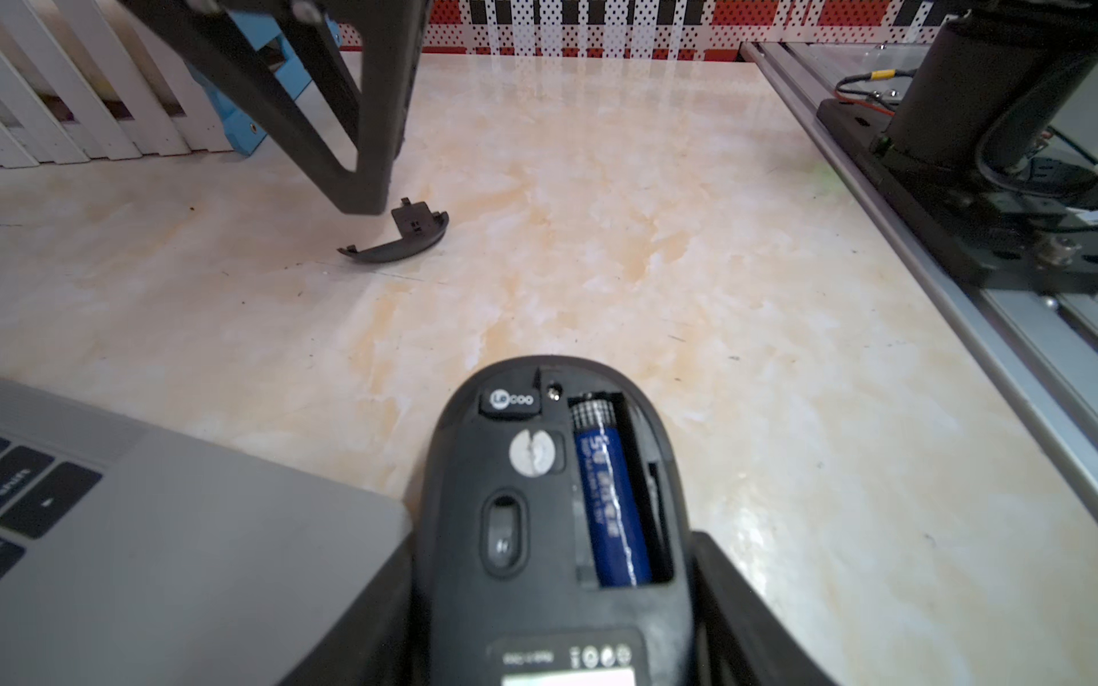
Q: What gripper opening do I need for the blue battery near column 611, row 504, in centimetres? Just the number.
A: 1.0
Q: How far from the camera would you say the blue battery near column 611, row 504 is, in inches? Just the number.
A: 3.2
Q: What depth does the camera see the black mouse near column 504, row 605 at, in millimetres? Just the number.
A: 69
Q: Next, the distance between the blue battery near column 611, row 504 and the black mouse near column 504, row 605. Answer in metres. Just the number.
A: 0.027
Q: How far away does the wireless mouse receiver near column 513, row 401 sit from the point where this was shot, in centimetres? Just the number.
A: 9.1
